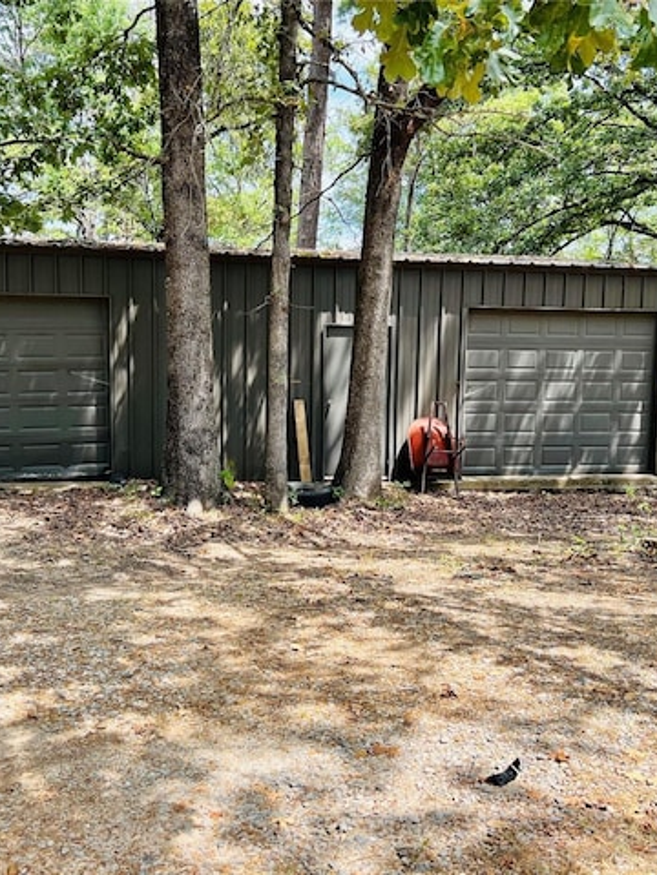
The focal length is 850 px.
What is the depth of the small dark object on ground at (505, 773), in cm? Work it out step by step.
Endpoints: (485, 783), (521, 760)
Physical size ≈ 12.3 cm
Apparent size = √((521 − 485)² + (783 − 760)²) = 43 px
Distance from the camera = focal length × physical size / apparent size = 850 × 12.3 / 43 = 243.1 cm
